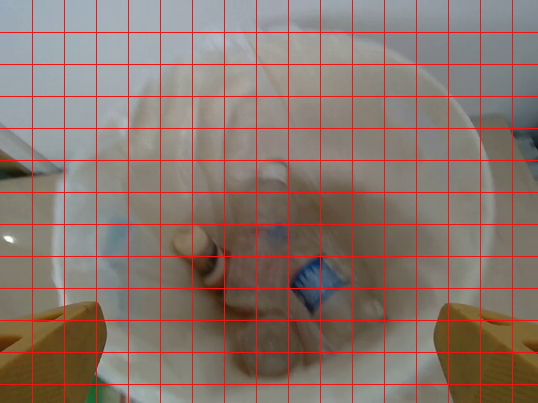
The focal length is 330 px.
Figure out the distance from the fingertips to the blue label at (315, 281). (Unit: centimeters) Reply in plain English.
26.6 cm.
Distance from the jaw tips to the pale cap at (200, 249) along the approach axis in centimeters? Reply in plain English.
That'd be 21.5 cm.
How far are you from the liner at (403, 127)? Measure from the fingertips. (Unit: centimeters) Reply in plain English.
21.0 cm in a straight line.
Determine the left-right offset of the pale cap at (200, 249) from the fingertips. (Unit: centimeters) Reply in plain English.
Maybe 7.3 cm left.
